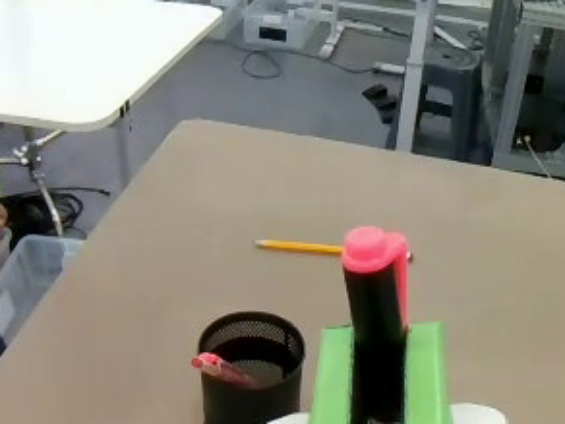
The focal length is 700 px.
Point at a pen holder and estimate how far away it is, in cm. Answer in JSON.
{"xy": [256, 341], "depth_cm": 55.9}
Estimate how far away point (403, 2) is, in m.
4.322
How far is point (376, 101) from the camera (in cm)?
328.3
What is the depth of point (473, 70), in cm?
268.1
